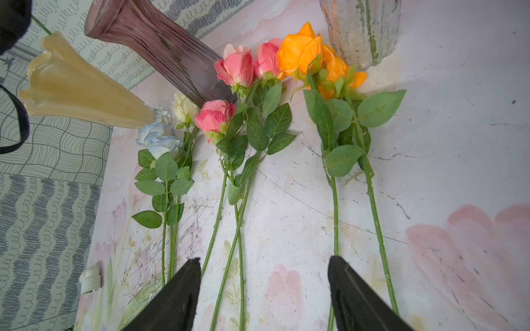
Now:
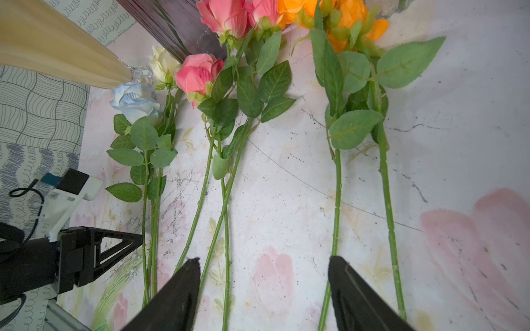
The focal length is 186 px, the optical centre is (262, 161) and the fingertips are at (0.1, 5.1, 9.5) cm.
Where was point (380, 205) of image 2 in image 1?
[371, 222]
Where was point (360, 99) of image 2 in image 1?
[349, 134]
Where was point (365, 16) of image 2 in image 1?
[346, 72]
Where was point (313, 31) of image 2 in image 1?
[306, 89]
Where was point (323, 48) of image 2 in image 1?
[314, 101]
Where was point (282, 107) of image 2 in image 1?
[285, 142]
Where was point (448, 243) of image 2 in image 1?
[430, 253]
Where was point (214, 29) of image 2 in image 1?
[228, 82]
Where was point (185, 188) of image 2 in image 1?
[201, 213]
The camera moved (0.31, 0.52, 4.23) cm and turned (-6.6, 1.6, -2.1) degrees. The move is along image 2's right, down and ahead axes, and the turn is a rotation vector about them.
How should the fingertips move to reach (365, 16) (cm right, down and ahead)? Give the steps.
Same point in image 1: (346, 72)
Lens distortion: small
Without the rotation = (346, 72) rotated by (6.6, -1.6, 2.1) degrees = (349, 49)
Disparity in y = 49 - 16 = 33 px
Pixels from centre = 49 - 161 = -112 px
Depth = (focal length * move down - pixels from centre * move ahead) / disparity = (186 * 0.52 - (-112) * 4.23) / 33 = (96.72 - (-473.76)) / 33 = 570.48 / 33 = 17.3 cm
Right of the camera ≈ 9.6 cm
Down from the camera ≈ -12.6 cm
Offset = (right, down, depth) - fingertips = (9.6, -12.6, 17.3) - (0.1, 5.1, 9.5) = (9.5, -17.7, 7.8) cm
Between the fingers? no
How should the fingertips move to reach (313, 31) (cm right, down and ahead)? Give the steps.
Same point in image 1: (306, 89)
Lens distortion: small
Without the rotation = (306, 89) rotated by (6.6, -1.6, 2.1) degrees = (306, 65)
Disparity in y = 65 - 31 = 34 px
Pixels from centre = 65 - 161 = -96 px
Depth = (focal length * move down - pixels from centre * move ahead) / disparity = (186 * 0.52 - (-96) * 4.23) / 34 = (96.72 - (-406.08)) / 34 = 502.8 / 34 = 14.8 cm
Right of the camera ≈ 4.1 cm
Down from the camera ≈ -9.7 cm
Offset = (right, down, depth) - fingertips = (4.1, -9.7, 14.8) - (0.1, 5.1, 9.5) = (4.0, -14.8, 5.3) cm
Between the fingers? no
